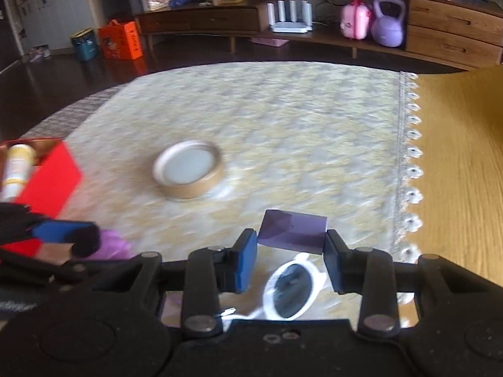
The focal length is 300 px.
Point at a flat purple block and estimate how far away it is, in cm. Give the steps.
Pixel: (293, 228)
Edges: (289, 250), (295, 212)
Span in pixels = sqrt((295 - 289)^2 + (250 - 212)^2) = 38 px
Physical span: about 2.0 cm
Depth = focal length * physical span / span in pixels = 300 * 2.0 / 38 = 15.8 cm
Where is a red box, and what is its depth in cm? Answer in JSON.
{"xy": [49, 181], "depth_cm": 28.0}
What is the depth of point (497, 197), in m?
0.27
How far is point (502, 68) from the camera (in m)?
0.38
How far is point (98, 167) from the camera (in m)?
0.35
